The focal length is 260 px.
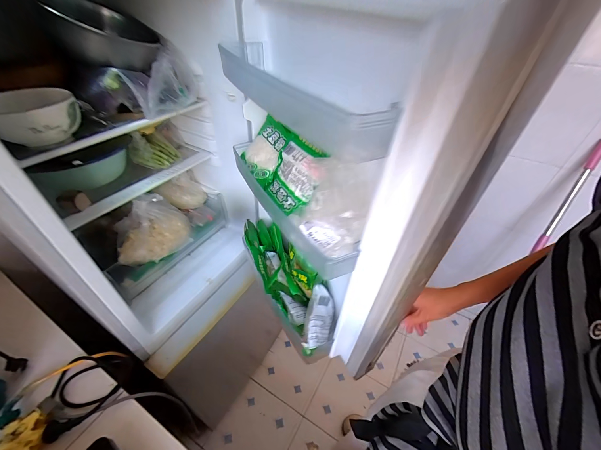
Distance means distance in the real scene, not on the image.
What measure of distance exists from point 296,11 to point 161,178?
1.647 feet

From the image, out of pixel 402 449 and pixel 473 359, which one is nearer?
pixel 473 359

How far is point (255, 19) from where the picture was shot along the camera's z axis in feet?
1.46

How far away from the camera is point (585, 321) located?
0.18 meters

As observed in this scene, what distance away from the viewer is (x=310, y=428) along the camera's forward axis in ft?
3.53

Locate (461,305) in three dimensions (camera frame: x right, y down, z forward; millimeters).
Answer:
(268, 133, 428)

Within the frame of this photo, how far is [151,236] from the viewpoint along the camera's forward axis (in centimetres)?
71.5

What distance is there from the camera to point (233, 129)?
2.269 ft

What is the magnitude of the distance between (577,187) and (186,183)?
4.089ft

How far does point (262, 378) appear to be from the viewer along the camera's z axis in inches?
46.62

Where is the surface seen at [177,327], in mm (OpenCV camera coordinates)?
(-329, 272, 686)

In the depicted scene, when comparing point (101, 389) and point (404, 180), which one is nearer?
point (404, 180)

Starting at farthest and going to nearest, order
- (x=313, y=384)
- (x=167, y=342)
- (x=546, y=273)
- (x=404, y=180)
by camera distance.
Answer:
(x=313, y=384) → (x=167, y=342) → (x=404, y=180) → (x=546, y=273)

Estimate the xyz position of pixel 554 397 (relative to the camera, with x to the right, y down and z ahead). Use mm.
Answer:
(177, 120, 180)

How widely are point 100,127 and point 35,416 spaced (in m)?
0.54

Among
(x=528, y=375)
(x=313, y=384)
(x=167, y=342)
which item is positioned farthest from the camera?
(x=313, y=384)

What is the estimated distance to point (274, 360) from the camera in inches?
48.83

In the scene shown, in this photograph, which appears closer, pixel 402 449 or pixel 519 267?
pixel 402 449

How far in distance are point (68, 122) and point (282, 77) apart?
37.3cm

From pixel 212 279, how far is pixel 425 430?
2.063 feet

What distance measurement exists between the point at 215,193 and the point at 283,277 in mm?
435

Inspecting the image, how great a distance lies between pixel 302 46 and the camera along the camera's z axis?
0.39 meters

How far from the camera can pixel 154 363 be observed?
628 millimetres
